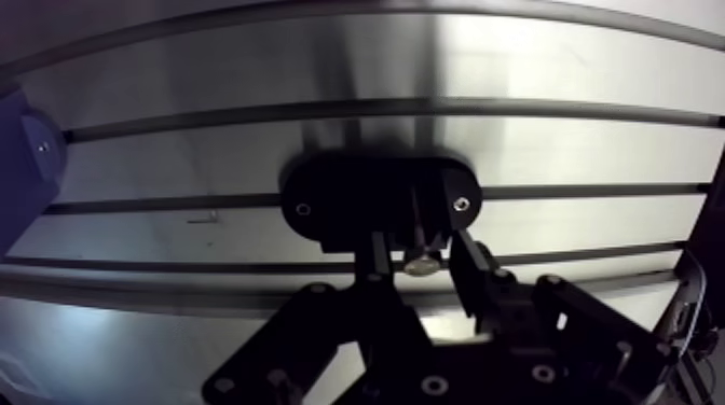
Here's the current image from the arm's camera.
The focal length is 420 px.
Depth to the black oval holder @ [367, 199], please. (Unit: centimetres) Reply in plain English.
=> The distance from the camera to the black oval holder @ [367, 199] is 20.6 cm.
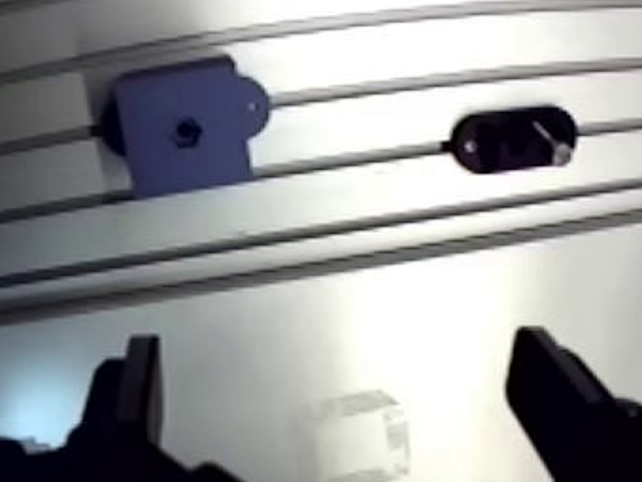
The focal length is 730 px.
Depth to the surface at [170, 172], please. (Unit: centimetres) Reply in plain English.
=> The distance from the camera to the surface at [170, 172] is 43.5 cm.
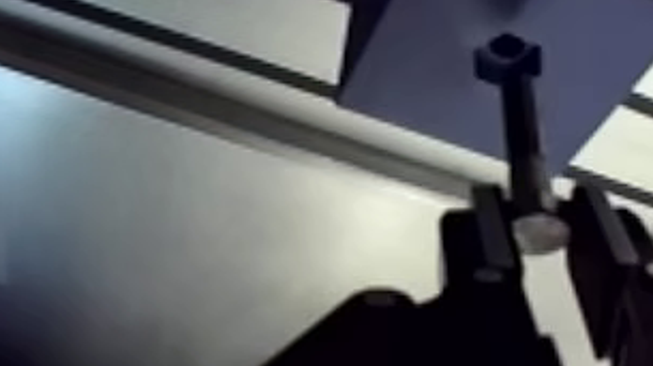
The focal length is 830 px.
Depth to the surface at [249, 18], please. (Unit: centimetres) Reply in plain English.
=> The distance from the camera to the surface at [249, 18] is 30.7 cm.
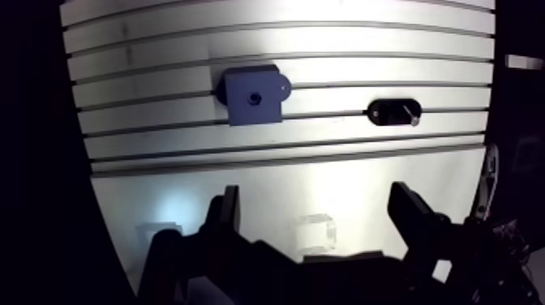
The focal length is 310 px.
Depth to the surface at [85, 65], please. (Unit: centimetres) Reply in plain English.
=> The distance from the camera to the surface at [85, 65] is 45.5 cm.
